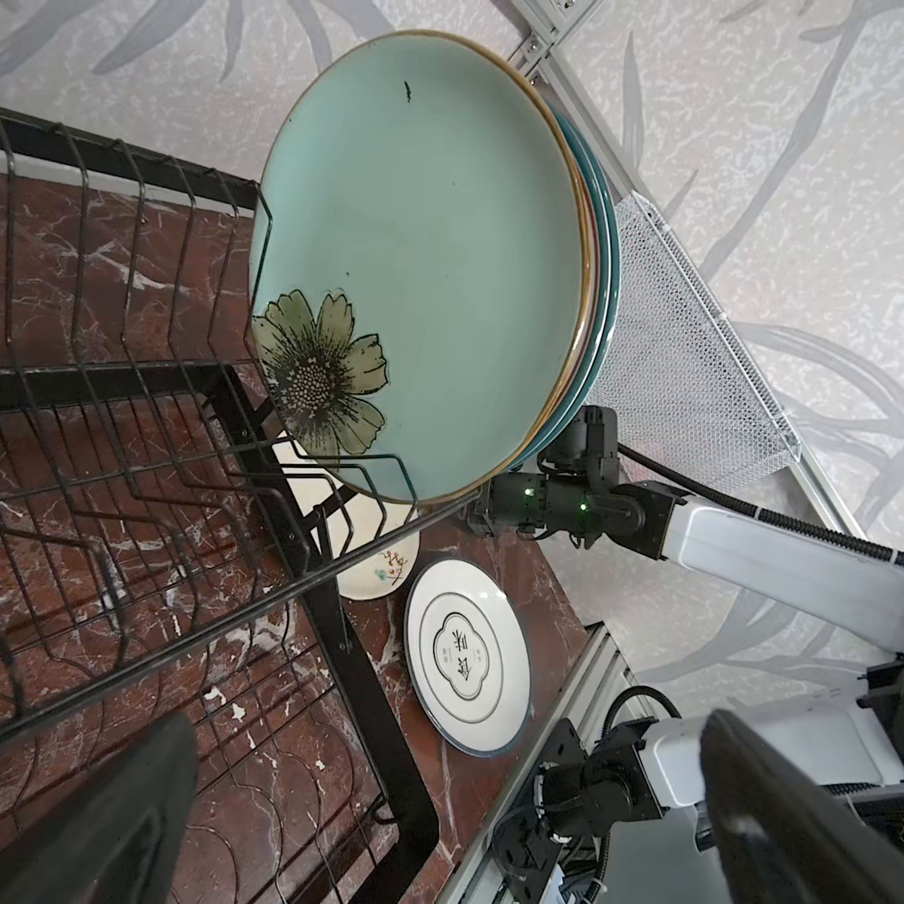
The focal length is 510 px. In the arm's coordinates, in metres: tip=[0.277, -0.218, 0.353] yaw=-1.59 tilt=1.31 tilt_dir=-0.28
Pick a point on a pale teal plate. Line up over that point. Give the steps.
Pale teal plate: at (426, 259)
Where the gripper would land: (25, 872)
Error right in the image ≈ 0.005 m
Error up in the image ≈ 0.201 m
Image right, in the arm's axes = (cos(yaw), sin(yaw)) = (cos(-1.59), sin(-1.59)) = (-0.019, -1.000)
Image up, in the arm's axes = (-sin(yaw), cos(yaw)) = (1.000, -0.019)
Move = error right × image right + error up × image up = 0.005 × (-0.019, -1.000) + 0.201 × (1.000, -0.019) = (0.201, -0.009) m
New position = tip + move = (0.277, -0.218) + (0.201, -0.009) = (0.478, -0.227) m
Distance to move = √(0.201² + (-0.009)²) = 0.201 m
Lined up before the move (within 0.02 m)? 0.201 ≥ 0.02, so no
